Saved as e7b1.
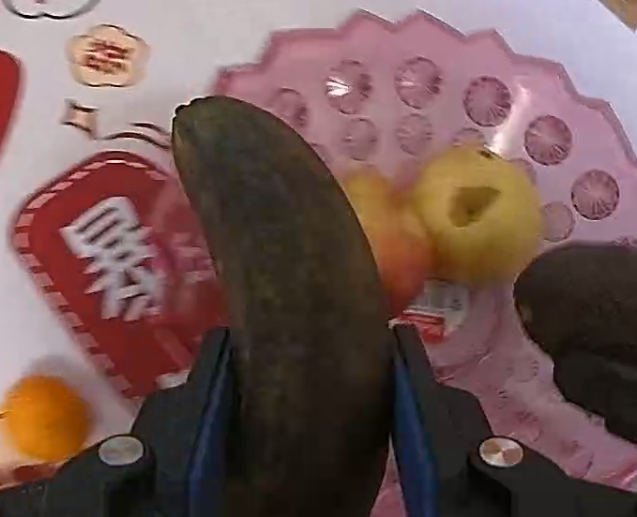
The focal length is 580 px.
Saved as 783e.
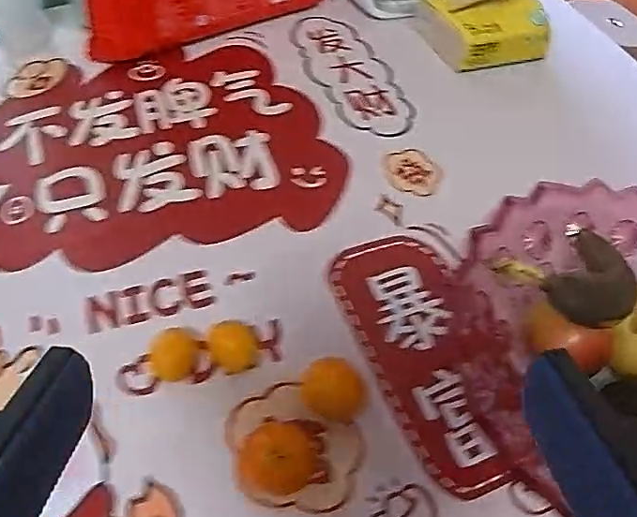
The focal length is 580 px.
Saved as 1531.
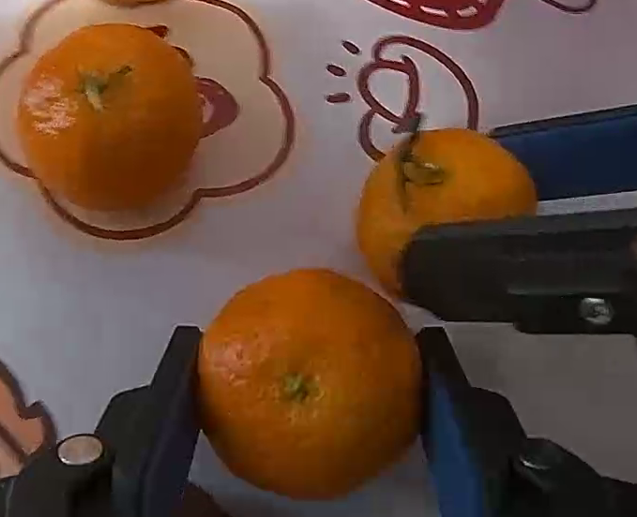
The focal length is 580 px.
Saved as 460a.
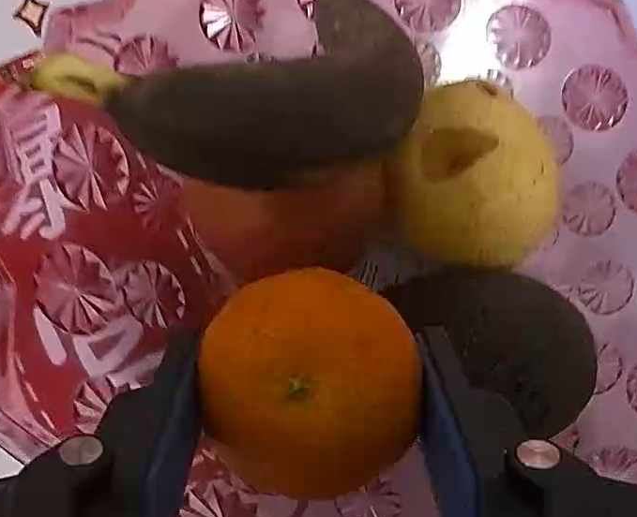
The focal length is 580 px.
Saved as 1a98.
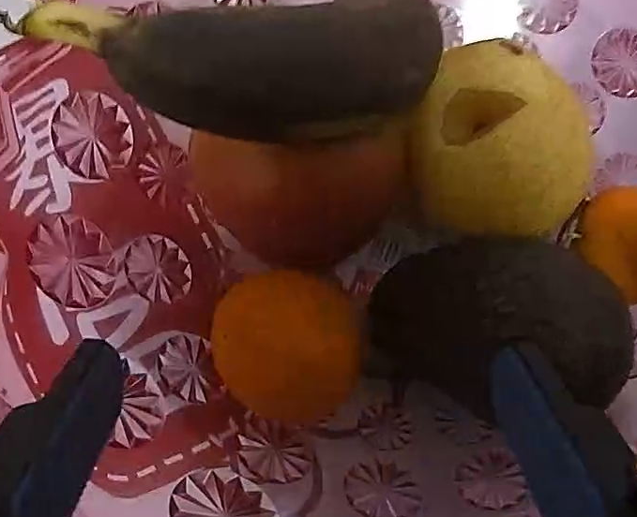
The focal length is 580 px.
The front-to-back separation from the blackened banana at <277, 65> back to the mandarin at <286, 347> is 32 mm.
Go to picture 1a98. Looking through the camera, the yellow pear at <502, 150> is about 163 mm away.
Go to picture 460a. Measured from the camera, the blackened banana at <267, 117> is 129 mm away.
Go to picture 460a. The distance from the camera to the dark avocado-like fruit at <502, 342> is 162 mm.
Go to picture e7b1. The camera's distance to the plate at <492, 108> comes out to 318 mm.
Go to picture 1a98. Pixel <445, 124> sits 174 mm from the camera.
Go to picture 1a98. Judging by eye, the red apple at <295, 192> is 157 mm from the camera.
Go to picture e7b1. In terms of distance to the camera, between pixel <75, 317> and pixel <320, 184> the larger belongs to pixel <75, 317>.
